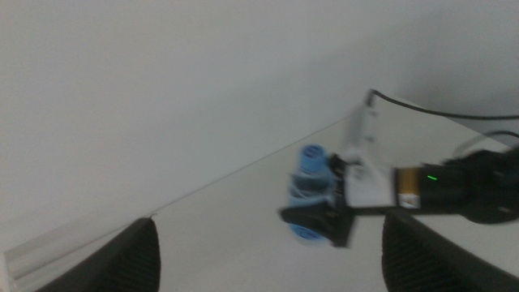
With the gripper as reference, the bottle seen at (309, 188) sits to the right.
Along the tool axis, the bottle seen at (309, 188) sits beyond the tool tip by 28.9 cm.
